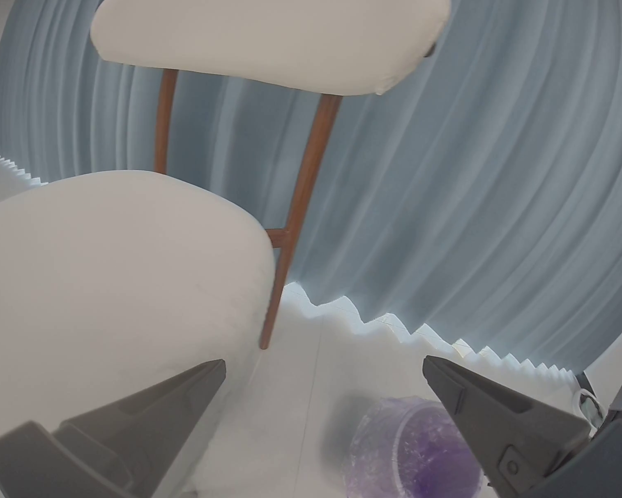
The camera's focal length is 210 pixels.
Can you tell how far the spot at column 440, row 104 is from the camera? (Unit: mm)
Looks like 402 millimetres.

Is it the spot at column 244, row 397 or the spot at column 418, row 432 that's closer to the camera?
The spot at column 418, row 432 is the nearer one.

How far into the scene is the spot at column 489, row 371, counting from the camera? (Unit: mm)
It's roughly 754 millimetres from the lens.

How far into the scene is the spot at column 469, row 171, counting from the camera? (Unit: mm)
About 417 millimetres from the camera.

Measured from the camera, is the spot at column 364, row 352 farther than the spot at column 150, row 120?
Yes

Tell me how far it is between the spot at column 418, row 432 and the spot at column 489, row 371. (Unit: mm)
Just about 886 millimetres.

